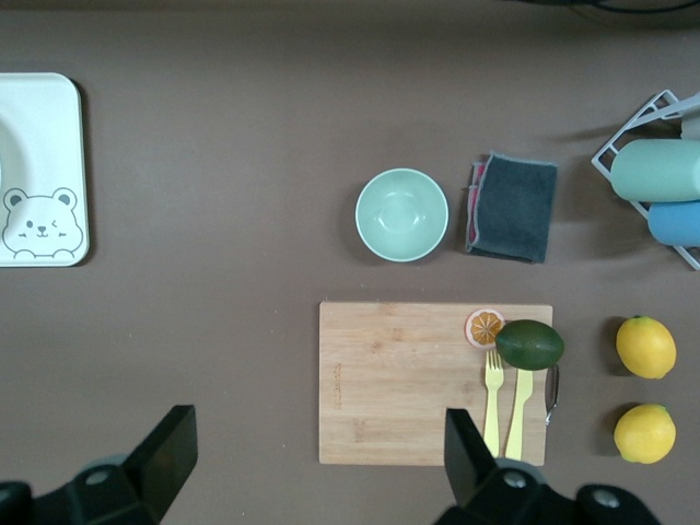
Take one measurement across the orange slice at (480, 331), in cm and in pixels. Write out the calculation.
Physical size ≈ 5.7 cm
Edges: (474, 346), (491, 309)
Size in pixels = √((491 − 474)² + (346 − 309)²) = 41 px
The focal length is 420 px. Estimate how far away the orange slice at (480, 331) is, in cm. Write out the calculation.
Depth = focal length × physical size / size in pixels = 420 × 5.7 / 41 = 58.4 cm
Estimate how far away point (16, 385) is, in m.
0.62
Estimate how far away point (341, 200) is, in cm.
59.7
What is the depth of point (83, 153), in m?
0.59
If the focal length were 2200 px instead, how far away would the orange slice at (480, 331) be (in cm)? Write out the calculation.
Depth = focal length × physical size / size in pixels = 2200 × 5.7 / 41 = 305.9 cm
